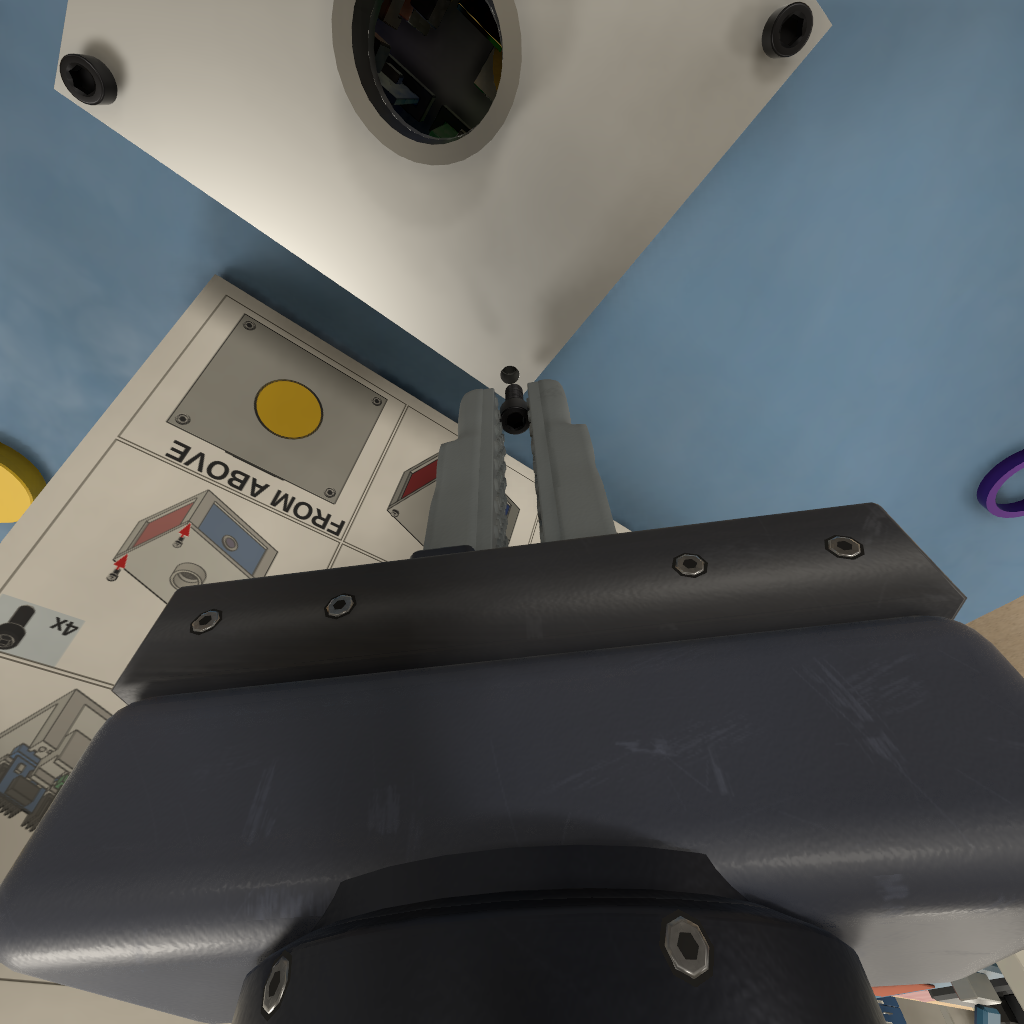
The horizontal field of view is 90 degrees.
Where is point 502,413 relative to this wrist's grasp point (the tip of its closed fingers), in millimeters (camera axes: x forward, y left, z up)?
(-5, 4, -1)

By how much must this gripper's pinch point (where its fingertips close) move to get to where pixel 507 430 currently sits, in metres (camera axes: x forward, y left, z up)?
(-0.002, 0.002, -0.006)

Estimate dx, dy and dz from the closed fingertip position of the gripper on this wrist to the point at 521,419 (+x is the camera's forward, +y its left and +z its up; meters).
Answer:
(0.000, -0.002, -0.002)

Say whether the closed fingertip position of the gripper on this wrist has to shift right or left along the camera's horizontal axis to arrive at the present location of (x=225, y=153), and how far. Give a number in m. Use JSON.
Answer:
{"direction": "left", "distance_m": 0.080}

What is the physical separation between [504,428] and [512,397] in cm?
1.2

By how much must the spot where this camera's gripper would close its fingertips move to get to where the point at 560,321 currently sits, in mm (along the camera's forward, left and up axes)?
(11, -15, 33)

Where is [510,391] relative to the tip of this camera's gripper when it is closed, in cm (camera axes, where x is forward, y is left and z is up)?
(0.7, 0.1, 0.8)

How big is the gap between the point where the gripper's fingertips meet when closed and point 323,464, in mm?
134

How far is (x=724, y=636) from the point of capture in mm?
63

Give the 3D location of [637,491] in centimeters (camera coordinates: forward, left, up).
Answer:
(34.4, -8.5, 1.4)

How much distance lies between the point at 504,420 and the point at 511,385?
0.020 meters

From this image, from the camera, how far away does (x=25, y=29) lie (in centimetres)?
19.8

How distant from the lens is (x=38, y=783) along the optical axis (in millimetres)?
177

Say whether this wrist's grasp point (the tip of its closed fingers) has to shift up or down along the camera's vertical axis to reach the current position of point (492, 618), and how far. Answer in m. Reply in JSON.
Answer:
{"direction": "down", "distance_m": 0.045}

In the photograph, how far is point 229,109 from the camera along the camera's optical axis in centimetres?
13.5

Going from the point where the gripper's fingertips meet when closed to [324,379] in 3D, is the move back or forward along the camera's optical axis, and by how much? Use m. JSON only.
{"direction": "forward", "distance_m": 0.105}

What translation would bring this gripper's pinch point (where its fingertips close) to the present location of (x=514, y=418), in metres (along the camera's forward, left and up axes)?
(0.000, 0.000, -0.002)

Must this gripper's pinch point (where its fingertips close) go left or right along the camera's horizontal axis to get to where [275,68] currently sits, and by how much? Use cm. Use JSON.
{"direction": "left", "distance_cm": 6.1}

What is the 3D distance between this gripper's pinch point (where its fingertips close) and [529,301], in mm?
39
